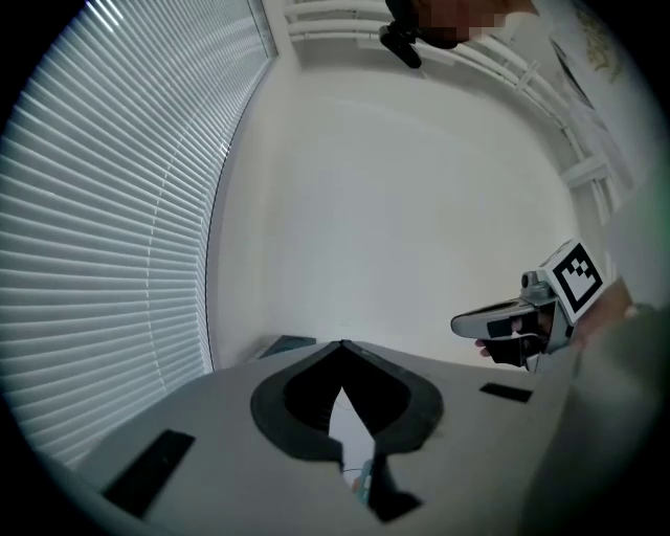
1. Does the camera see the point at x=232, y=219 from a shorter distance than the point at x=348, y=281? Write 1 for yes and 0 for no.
1
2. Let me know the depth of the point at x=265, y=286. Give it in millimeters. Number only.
640
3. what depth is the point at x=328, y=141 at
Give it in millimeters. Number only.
665
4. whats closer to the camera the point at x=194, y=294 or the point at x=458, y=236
point at x=194, y=294
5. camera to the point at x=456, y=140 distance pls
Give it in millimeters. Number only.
626
